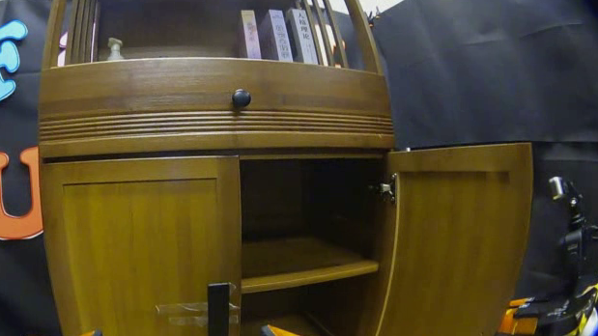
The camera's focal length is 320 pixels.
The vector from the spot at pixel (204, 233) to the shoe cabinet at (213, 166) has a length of 9.8 centimeters.
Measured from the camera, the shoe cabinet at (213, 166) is 37.6 centimeters away.
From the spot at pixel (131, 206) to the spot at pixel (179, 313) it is 18.3 centimeters.
